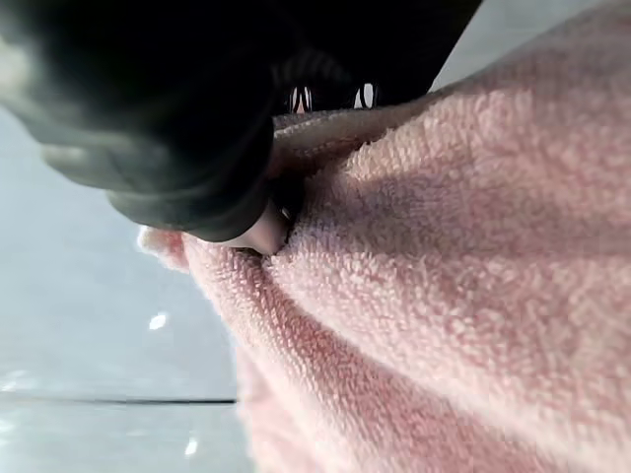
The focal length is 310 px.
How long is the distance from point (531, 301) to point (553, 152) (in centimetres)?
4.3

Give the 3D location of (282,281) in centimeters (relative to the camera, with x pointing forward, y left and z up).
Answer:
(8.9, 0.5, -0.9)

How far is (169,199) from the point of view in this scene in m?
0.074

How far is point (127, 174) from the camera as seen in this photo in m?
0.067

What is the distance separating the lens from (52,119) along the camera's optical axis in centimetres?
5.3

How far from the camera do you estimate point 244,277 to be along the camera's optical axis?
0.093m

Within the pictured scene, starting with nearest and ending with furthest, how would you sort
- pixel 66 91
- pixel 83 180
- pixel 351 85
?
pixel 66 91
pixel 83 180
pixel 351 85

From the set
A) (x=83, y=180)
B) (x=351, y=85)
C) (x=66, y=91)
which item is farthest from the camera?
(x=351, y=85)

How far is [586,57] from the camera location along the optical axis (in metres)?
0.086

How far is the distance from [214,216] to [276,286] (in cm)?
2.7

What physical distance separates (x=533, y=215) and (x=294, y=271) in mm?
70

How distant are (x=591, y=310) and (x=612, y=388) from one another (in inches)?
0.78

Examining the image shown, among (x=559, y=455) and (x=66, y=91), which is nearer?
(x=66, y=91)

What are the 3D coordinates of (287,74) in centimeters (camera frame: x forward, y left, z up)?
(8.8, 0.4, 5.0)

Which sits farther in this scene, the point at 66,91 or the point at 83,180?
the point at 83,180

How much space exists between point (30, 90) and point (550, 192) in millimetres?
120

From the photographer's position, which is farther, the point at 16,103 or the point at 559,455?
the point at 559,455

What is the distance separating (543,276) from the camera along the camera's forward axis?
8.8 centimetres

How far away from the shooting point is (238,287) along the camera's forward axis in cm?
9.4

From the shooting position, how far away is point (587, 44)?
3.47 inches

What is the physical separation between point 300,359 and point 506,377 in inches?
2.23

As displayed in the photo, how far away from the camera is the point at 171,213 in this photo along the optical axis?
0.078 metres

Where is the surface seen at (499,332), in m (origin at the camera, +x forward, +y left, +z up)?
(0.085, -0.055, -0.022)
